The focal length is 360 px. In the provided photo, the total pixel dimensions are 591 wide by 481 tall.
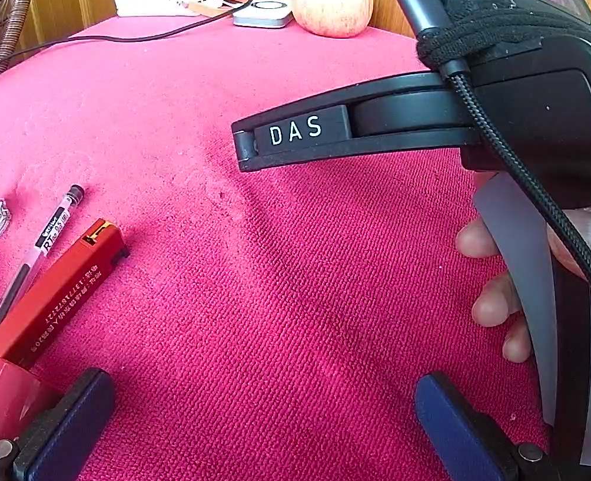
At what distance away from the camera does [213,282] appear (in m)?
0.133

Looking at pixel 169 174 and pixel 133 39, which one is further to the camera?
pixel 133 39

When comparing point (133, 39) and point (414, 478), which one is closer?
point (414, 478)

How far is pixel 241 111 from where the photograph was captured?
21.8cm

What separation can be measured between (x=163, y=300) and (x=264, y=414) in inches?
2.19

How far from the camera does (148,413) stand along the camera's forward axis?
99 mm

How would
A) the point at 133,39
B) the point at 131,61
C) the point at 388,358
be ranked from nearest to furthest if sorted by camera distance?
the point at 388,358
the point at 131,61
the point at 133,39

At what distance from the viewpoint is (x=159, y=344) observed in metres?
0.115

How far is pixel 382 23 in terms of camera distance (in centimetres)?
37.2

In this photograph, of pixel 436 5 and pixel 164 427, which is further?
pixel 164 427

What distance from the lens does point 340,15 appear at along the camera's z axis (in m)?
0.299

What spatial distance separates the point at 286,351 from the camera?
0.117 metres

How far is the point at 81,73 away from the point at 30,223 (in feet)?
0.663

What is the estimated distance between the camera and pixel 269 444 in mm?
97

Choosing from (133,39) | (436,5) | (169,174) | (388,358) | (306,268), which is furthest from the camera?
(133,39)

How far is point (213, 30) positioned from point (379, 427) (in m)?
0.386

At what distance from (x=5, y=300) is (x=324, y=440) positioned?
133 millimetres

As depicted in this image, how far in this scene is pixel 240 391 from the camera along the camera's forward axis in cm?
10.7

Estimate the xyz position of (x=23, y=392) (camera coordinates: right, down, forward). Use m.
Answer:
(-0.078, 0.043, 0.076)

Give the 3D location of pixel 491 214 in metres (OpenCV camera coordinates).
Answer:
(0.062, -0.009, 0.102)

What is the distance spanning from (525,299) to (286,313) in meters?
0.082

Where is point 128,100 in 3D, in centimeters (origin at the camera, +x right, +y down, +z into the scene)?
(-11.7, -10.4, 22.9)

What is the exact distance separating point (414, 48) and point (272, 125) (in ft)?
1.015
